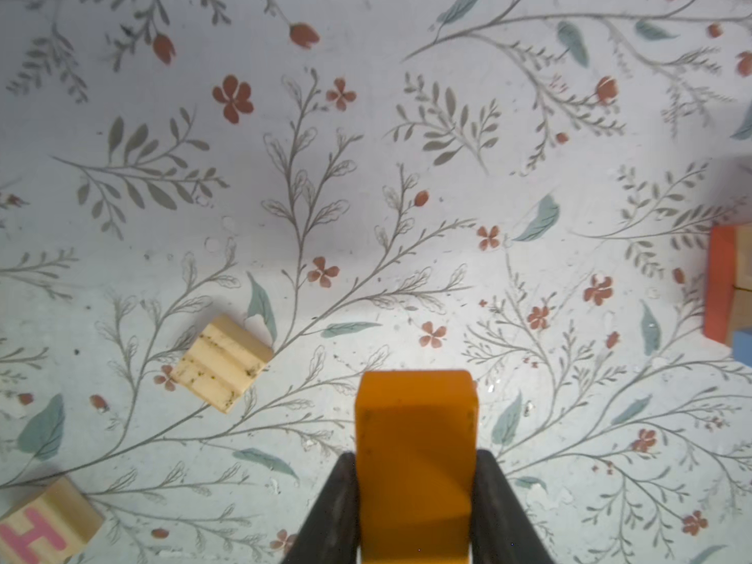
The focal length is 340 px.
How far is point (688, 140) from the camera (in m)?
0.18
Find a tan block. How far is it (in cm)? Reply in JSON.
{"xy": [50, 526], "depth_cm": 15.5}
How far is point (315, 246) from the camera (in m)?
0.16
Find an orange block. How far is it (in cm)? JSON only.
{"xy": [414, 409], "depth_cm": 7.8}
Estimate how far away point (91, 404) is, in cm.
16.3
